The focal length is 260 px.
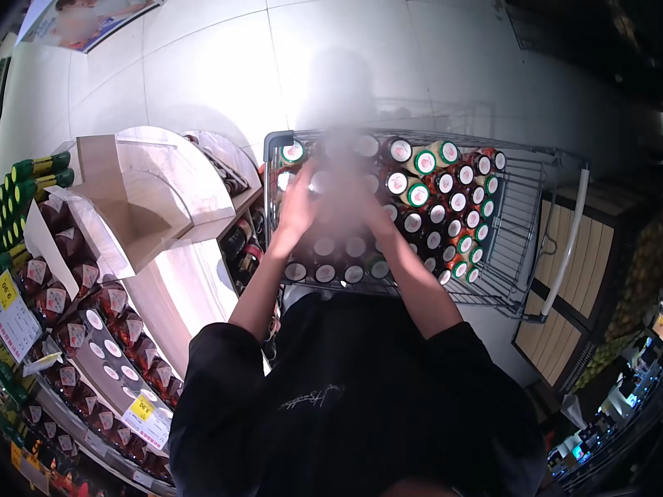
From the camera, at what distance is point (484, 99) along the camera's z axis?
1204 millimetres

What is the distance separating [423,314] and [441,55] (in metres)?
1.522

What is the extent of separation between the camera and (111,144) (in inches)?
22.44

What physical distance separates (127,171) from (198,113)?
0.721 metres

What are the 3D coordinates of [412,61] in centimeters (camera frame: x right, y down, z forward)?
(46.3, -107.2, 111.9)

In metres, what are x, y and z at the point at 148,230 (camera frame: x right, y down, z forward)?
(-0.638, -0.059, 0.719)

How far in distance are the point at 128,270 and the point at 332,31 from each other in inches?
57.02

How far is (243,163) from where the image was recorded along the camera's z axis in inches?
47.14

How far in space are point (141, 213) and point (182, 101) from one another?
0.847m

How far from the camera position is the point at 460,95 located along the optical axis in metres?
1.203

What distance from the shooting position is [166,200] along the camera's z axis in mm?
681

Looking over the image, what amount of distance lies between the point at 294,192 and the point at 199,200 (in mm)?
425

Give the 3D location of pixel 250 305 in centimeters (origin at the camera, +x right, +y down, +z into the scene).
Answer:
(-13.2, 9.3, 39.6)

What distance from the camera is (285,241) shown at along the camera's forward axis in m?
0.432

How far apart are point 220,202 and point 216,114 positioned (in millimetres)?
809

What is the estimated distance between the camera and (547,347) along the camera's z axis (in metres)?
1.534

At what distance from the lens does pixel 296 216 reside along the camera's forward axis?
449 millimetres

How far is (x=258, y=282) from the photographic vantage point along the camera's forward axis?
408 mm
